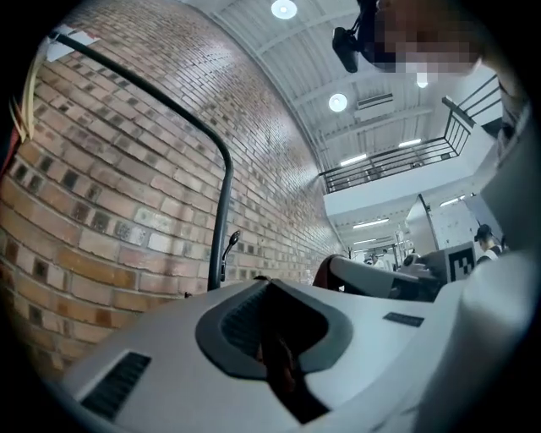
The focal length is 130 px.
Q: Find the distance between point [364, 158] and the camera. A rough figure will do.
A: 3.1 m
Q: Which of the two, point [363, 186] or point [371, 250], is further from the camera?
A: Point [371, 250]
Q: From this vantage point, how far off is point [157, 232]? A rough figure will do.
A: 0.3 m
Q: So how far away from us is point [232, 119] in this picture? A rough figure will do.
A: 0.7 m
